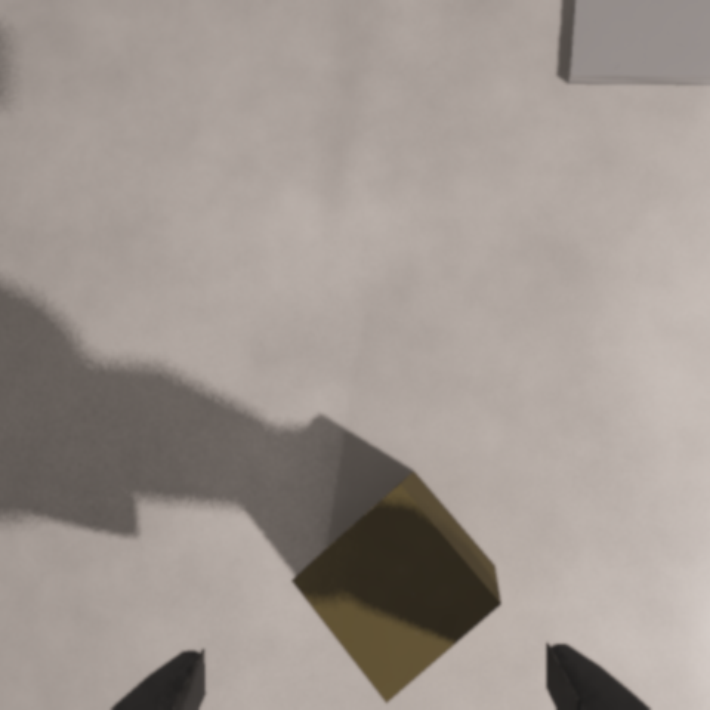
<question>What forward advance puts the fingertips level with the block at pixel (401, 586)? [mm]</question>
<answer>16 mm</answer>
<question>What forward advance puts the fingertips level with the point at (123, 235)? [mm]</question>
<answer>103 mm</answer>
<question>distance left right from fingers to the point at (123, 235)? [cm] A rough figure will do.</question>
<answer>Left by 11 cm</answer>
